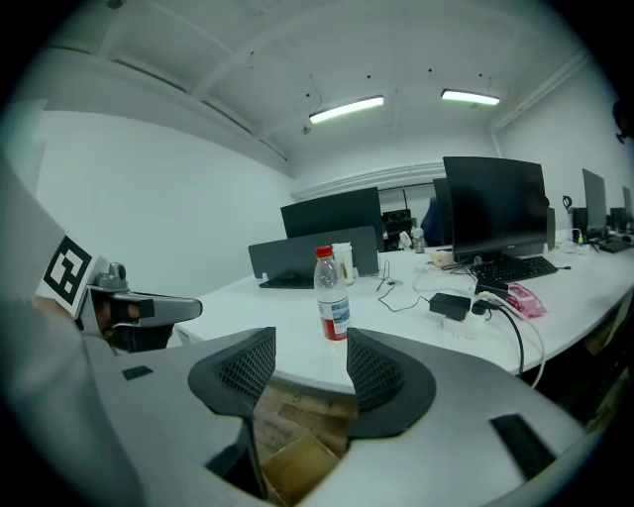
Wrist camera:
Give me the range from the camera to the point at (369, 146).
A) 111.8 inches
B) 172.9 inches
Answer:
A
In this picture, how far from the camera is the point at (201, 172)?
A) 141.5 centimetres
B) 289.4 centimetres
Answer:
A
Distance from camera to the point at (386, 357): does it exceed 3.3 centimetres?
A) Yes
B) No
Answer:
A
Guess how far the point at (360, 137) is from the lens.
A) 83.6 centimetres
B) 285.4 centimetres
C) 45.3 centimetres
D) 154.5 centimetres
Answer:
B
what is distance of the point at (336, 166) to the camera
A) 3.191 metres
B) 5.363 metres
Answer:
A
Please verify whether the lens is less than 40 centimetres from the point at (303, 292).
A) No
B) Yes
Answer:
A
